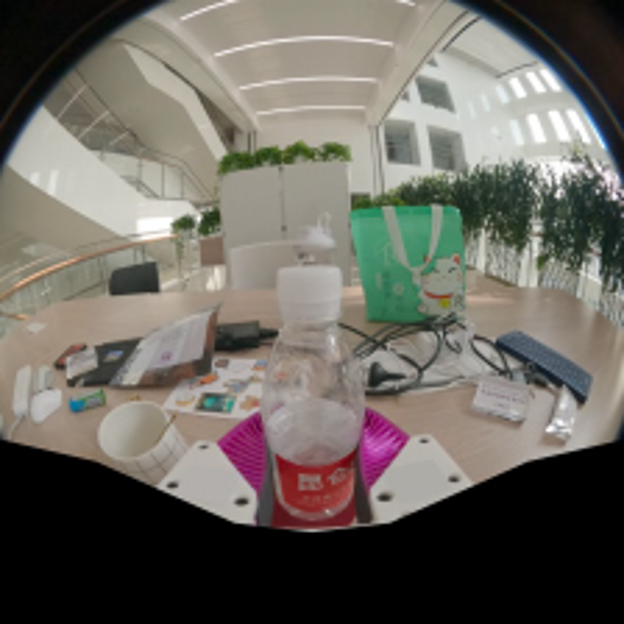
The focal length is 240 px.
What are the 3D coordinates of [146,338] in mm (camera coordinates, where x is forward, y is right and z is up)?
(454, -380, -63)

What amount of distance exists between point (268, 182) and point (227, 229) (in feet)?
2.483

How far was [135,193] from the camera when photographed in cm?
300.6

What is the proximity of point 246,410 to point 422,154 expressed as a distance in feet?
24.905

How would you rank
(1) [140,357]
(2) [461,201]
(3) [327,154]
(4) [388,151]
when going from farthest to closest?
(4) [388,151] → (2) [461,201] → (3) [327,154] → (1) [140,357]

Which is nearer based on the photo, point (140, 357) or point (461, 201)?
point (140, 357)

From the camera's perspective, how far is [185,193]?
4.821 m

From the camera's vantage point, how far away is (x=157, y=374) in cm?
32.6

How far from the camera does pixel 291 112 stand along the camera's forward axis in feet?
18.891

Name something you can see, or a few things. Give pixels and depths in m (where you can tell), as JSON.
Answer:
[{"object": "translucent green bag", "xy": [410, 257], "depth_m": 0.454}, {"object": "clear plastic water bottle", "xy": [313, 385]}, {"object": "dark flat case", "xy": [547, 366]}, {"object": "round table", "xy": [447, 433], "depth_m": 0.219}, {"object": "small teal-and-white packet", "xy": [90, 402]}, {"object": "white slip", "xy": [502, 399], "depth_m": 0.234}]

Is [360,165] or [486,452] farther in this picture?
[360,165]

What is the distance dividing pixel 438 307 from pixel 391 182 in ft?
22.871

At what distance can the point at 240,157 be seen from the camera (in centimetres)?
248.1

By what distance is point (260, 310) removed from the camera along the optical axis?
2.119 feet

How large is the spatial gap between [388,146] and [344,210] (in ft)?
16.774

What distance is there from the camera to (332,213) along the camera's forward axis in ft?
8.625

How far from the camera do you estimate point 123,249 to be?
3.012m

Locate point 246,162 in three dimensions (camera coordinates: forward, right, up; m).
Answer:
(2.501, -0.821, 1.808)
